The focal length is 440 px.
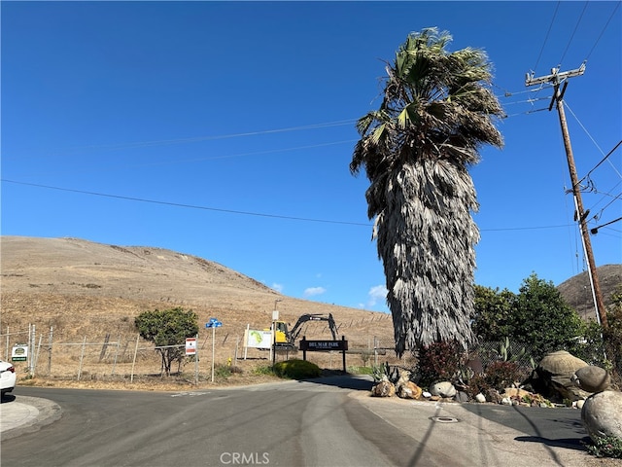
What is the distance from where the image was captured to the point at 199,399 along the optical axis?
1552 cm

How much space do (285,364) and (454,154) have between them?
16915mm

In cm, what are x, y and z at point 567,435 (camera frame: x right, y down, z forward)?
(533, 420, 914)

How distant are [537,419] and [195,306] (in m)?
50.7

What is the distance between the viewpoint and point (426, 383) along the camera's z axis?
55.7 ft

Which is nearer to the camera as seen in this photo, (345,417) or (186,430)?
(186,430)

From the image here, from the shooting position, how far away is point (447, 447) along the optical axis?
8.29m

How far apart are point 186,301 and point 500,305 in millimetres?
50601

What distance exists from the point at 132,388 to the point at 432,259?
47.1ft

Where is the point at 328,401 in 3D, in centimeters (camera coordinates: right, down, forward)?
(60, 592, 1550)

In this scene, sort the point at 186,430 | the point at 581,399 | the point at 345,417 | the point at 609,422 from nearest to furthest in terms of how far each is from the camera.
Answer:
the point at 609,422, the point at 186,430, the point at 345,417, the point at 581,399

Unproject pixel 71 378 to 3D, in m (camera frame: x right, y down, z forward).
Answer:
(-12.28, 7.45, 22.52)

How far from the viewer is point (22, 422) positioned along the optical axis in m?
11.0

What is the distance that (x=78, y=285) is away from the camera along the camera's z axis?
209ft

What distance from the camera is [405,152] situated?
720 inches

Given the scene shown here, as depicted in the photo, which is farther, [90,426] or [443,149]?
[443,149]

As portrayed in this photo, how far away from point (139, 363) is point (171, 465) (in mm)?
29696

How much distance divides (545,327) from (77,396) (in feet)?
60.9

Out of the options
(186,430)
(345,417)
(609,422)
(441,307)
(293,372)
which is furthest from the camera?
(293,372)

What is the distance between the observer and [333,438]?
895 centimetres

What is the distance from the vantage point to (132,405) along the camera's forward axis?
13.9m

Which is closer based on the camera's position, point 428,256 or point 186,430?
point 186,430

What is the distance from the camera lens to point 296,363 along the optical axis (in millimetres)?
28484
